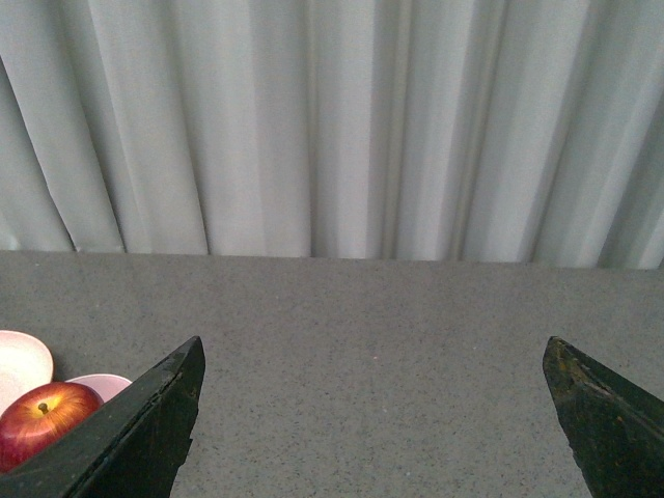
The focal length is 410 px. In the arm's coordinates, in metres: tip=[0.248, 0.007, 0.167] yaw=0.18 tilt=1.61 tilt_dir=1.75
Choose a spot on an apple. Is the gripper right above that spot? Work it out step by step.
Apple: at (47, 412)
Where the gripper would land: below the image
Error right in the image ≈ -0.242 m
Error up in the image ≈ 0.153 m
Image right, in the arm's axes = (cos(yaw), sin(yaw)) = (cos(0.18), sin(0.18)) = (0.984, 0.179)
Image up, in the arm's axes = (-sin(yaw), cos(yaw)) = (-0.179, 0.984)
Move = error right · image right + error up · image up = -0.242 · (0.984, 0.179) + 0.153 · (-0.179, 0.984) = (-0.266, 0.107) m
Target = tip + move = (0.248, 0.007) + (-0.266, 0.107) = (-0.018, 0.114) m
Length of the move = √((-0.266)² + 0.107²) = 0.287 m
Lined up (within 0.02 m)? 0.287 ≥ 0.02, so no
